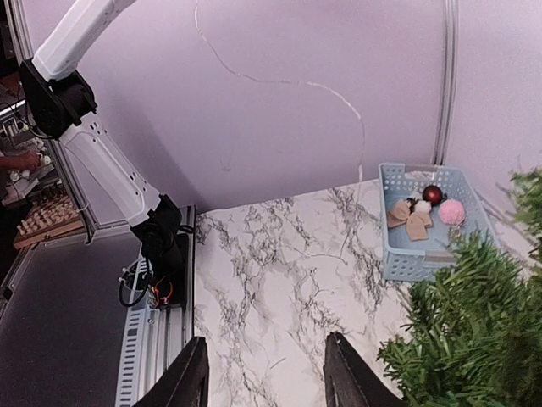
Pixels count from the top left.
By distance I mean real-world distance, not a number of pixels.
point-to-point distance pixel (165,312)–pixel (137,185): 22.4 centimetres
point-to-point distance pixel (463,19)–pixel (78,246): 115.7 centimetres
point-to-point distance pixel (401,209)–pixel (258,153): 35.7 centimetres
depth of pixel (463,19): 52.2 centimetres
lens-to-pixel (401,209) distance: 57.9 centimetres
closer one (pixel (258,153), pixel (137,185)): pixel (137,185)
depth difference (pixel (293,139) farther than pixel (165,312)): 23.1 centimetres
